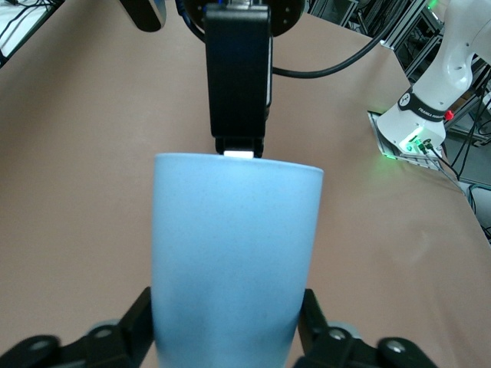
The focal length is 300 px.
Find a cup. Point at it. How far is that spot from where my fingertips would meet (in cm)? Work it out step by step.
Where the fingertips would meet: at (229, 299), depth ≈ 16.4 cm
Cup: at (234, 221), depth ≈ 10.7 cm
Forward = object depth - fingertip depth = 10.7 - 16.4 = -5.7 cm
Right of the fingertips ≈ 0.6 cm
Down from the fingertips ≈ -5.0 cm
Total distance = √(forward² + right² + down²) = √((-5.7)² + 0.6² + (-5.0)²) = 7.6 cm
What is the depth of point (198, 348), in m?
0.116
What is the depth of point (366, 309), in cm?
54.0
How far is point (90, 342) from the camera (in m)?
0.106
